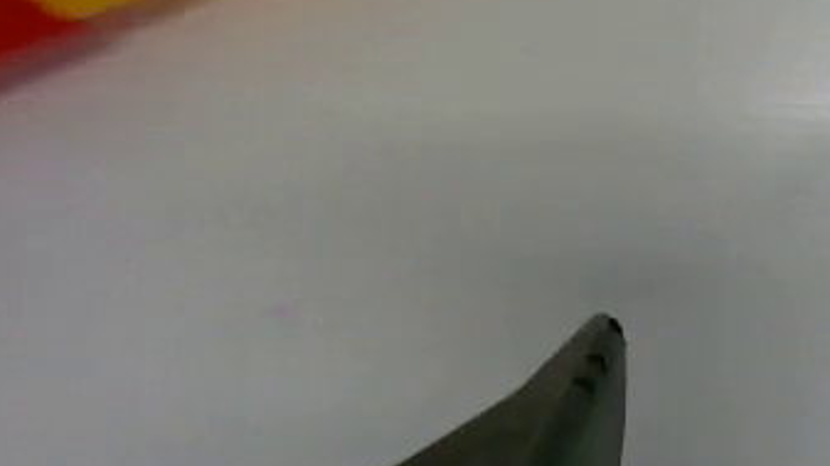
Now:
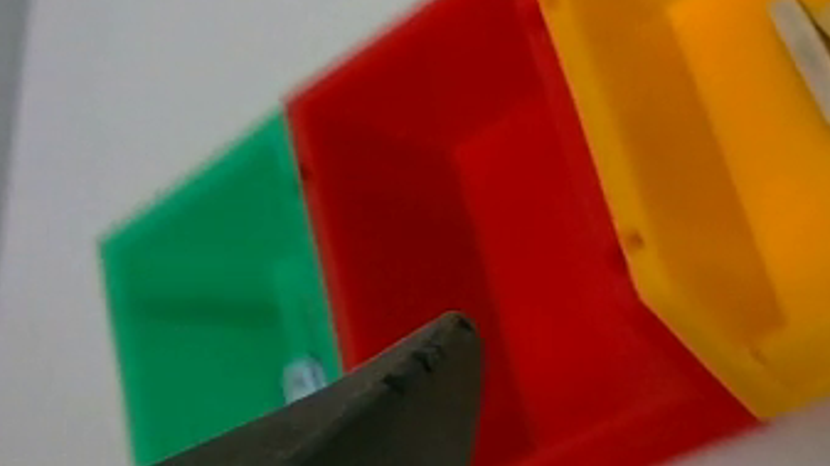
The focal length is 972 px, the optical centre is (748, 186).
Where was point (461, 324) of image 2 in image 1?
on the gripper
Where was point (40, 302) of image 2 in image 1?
out of view
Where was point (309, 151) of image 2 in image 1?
out of view
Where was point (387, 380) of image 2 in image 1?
on the gripper
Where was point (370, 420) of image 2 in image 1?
on the gripper
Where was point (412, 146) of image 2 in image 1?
out of view
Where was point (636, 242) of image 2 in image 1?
out of view
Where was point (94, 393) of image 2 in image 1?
out of view
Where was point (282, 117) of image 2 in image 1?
out of view
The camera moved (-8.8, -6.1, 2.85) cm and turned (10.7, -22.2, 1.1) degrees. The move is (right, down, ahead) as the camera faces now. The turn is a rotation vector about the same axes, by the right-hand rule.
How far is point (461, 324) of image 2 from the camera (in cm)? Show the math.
Match in image 1: it moves with the camera, so can't triangulate
Estimated depth ≈ 14.1 cm
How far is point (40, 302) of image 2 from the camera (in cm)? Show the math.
Match in image 1: out of view, so can't triangulate
Estimated depth ≈ 55.2 cm
